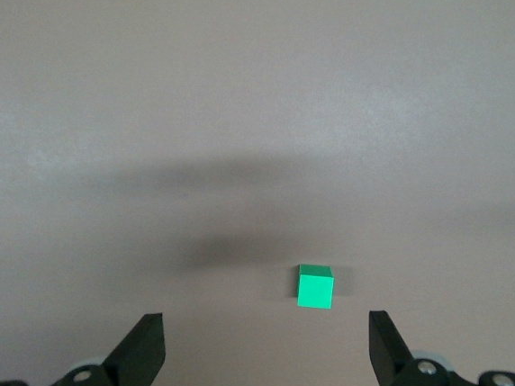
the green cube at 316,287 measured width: 3.8 cm
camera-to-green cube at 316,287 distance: 36.6 cm
